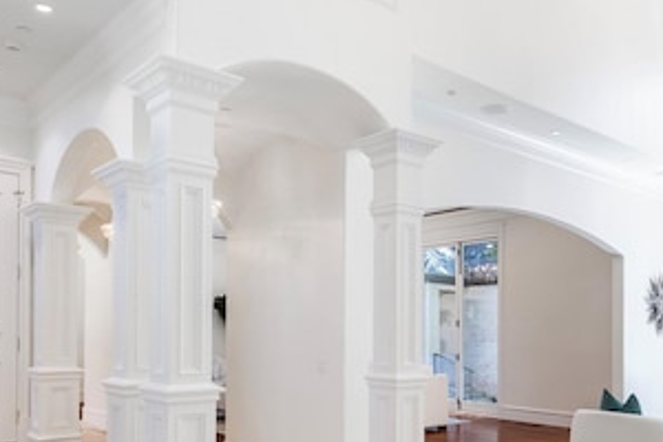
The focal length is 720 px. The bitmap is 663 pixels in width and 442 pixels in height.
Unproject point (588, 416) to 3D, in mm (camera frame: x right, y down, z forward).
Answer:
(2081, 1583, 5635)

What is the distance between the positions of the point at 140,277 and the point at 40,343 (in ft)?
6.95

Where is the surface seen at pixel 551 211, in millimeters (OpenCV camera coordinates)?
(2523, -99, 8223)

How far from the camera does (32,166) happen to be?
664 centimetres

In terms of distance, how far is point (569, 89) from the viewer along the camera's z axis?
23.5ft

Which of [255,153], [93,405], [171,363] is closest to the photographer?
[171,363]

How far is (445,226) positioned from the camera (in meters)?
11.8

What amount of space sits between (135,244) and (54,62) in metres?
1.77

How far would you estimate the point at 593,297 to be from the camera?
983 cm

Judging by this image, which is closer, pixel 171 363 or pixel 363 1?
pixel 171 363

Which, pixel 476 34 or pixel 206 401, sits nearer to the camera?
pixel 206 401

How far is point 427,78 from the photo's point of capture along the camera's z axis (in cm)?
615

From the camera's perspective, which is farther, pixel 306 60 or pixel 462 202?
pixel 462 202

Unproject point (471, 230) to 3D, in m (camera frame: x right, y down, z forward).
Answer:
(2.25, 0.18, 11.50)

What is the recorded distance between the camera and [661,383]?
374 inches

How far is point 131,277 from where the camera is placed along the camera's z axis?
469cm

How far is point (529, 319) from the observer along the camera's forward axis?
10577 millimetres

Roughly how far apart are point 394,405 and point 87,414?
17.2ft

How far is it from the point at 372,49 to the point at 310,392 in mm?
2773

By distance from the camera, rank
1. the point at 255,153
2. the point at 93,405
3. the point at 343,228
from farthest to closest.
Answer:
1. the point at 93,405
2. the point at 255,153
3. the point at 343,228

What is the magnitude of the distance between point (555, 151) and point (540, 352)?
3.48m

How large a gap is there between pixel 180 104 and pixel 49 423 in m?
3.45

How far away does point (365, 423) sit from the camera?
19.0 feet
